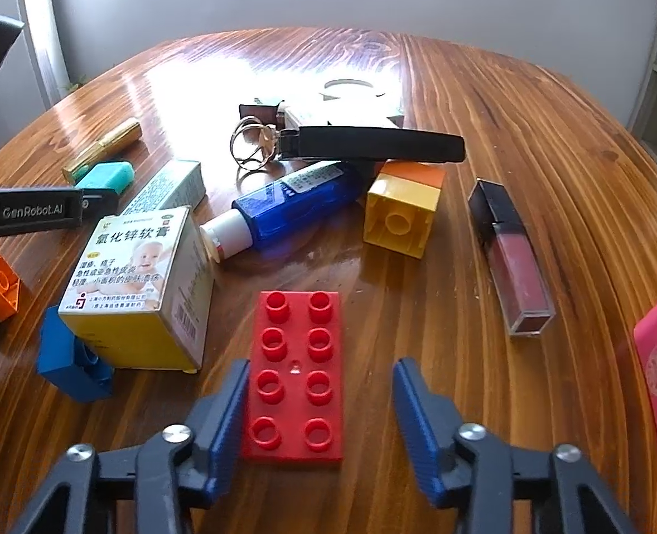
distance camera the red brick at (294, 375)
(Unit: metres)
About 0.110 metres.
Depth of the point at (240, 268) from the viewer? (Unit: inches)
Around 6.5 inches.
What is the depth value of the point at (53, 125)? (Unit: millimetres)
Depth: 348 millimetres.
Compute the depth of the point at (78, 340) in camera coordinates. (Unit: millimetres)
About 104 millimetres from the camera.
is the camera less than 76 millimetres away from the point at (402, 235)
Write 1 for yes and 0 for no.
0
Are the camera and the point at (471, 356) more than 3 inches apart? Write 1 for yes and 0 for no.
1
